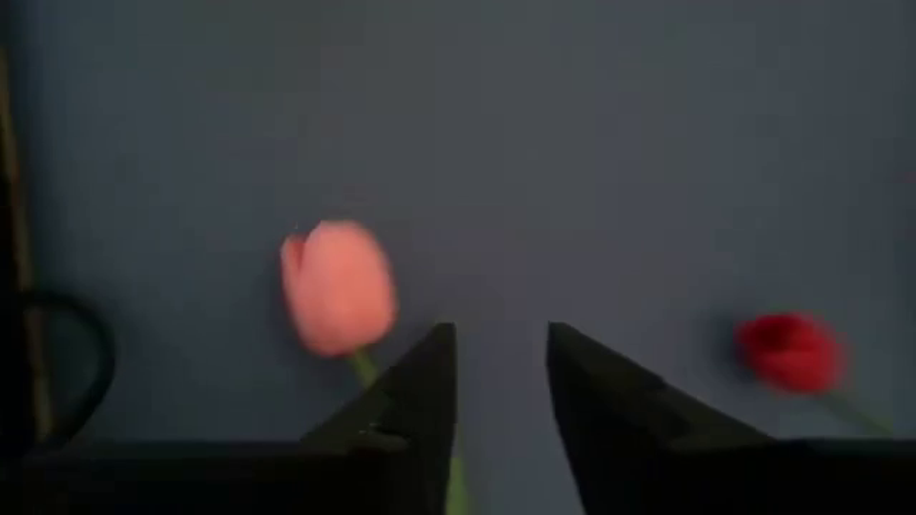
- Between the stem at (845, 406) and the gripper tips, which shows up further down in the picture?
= the stem at (845, 406)
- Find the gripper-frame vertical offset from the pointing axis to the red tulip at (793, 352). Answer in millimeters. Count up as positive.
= -51
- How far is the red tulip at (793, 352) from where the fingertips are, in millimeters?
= 165
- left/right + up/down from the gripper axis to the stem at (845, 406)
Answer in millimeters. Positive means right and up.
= [197, -103]
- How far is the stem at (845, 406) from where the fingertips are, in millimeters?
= 249
